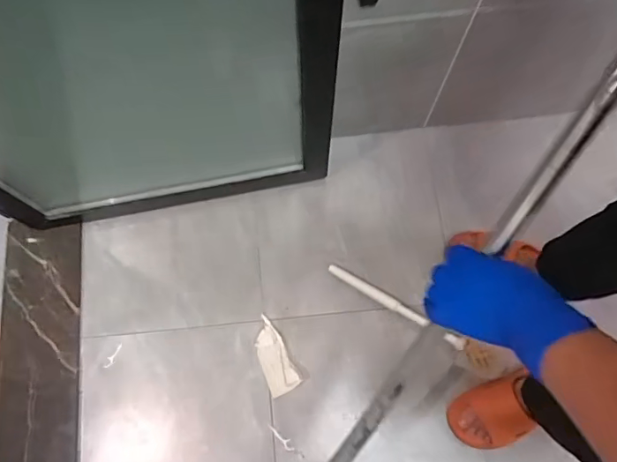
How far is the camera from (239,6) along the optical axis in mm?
691

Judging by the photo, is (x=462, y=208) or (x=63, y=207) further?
(x=462, y=208)

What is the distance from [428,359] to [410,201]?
0.345 metres

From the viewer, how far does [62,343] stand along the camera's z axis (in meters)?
0.989

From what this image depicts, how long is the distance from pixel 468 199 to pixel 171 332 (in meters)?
0.704

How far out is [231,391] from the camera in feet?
3.265

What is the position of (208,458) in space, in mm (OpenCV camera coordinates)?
(-195, 446, 953)

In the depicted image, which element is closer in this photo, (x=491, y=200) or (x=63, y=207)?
(x=63, y=207)

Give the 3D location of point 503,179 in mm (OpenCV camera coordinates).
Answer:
(430, -114, 1111)

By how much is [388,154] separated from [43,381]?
87.7 cm

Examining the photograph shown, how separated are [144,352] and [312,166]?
0.524m

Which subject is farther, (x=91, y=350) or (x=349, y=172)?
(x=349, y=172)

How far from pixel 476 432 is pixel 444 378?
10.8cm

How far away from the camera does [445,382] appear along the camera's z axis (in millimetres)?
973

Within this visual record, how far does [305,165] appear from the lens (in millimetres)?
1052

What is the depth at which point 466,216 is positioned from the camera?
43.40 inches

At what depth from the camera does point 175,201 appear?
3.447 ft

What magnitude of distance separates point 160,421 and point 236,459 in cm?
17.0

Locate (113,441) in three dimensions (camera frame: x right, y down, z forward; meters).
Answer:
(-0.389, 0.420, 0.963)

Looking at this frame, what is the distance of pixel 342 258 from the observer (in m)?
1.061

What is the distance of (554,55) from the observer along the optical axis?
0.925m
